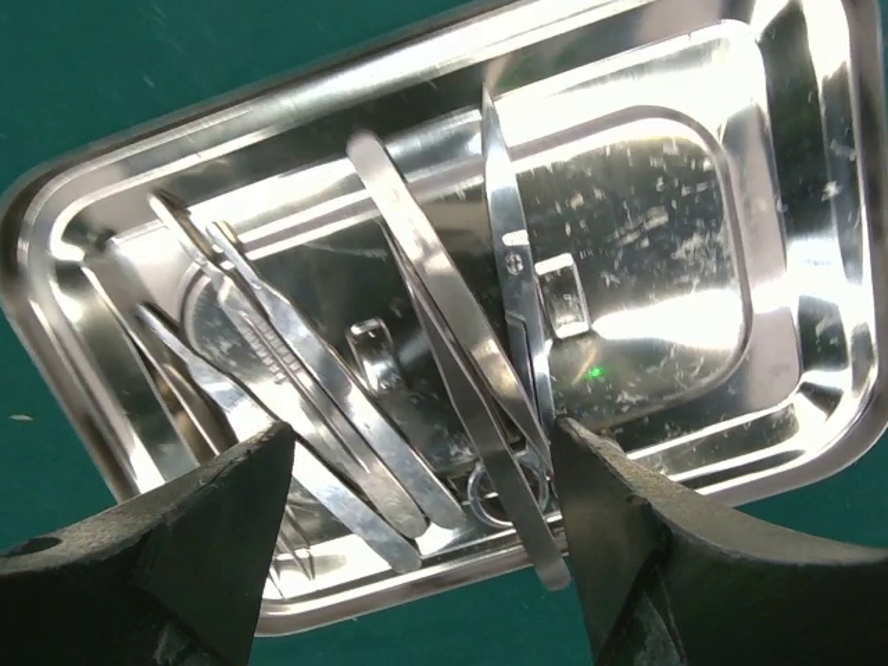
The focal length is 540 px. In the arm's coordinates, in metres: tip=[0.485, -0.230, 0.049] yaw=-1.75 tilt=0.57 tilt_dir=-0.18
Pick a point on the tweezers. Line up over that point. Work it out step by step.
Tweezers: pixel (430, 333)
Where the gripper would land: (426, 393)
Error right in the image ≈ 0.001 m
Error up in the image ≈ 0.021 m
Image right, in the arm's axes = (cos(yaw), sin(yaw)) = (cos(-1.75), sin(-1.75)) = (-0.178, -0.984)
Image up, in the arm's axes = (-sin(yaw), cos(yaw)) = (0.984, -0.178)
Move = error right × image right + error up × image up = 0.001 × (-0.178, -0.984) + 0.021 × (0.984, -0.178) = (0.020, -0.005) m
New position = tip + move = (0.485, -0.230) + (0.020, -0.005) = (0.505, -0.235) m
Length of the move = √(0.020² + (-0.005)²) = 0.021 m
Lined up before the move (within 0.02 m)? 0.021 ≥ 0.02, so no
